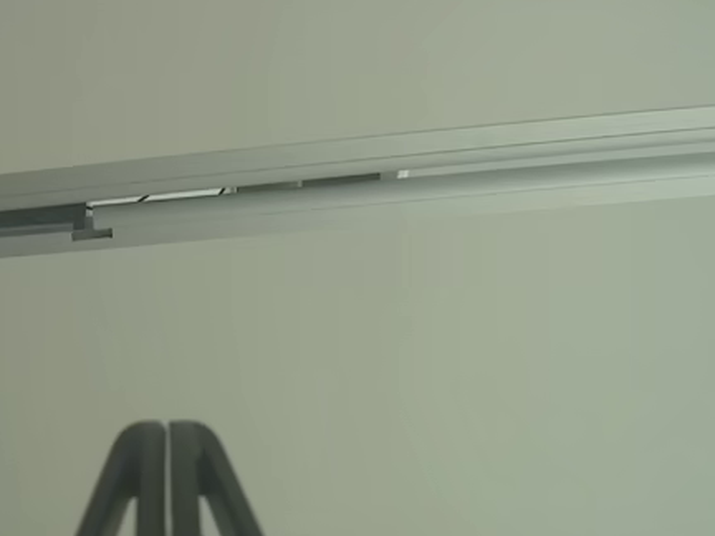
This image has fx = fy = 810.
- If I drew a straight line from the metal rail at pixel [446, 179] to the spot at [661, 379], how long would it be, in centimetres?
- Approx. 20.8 cm.
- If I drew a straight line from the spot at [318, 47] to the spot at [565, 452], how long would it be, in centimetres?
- Approx. 32.6 cm.
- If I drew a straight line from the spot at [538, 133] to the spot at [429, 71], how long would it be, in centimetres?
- Approx. 8.4 cm.
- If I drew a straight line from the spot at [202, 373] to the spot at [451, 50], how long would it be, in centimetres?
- Approx. 25.0 cm.
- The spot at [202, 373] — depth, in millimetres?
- Approx. 546 mm.
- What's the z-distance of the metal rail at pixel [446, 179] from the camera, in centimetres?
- Approx. 55.5 cm.
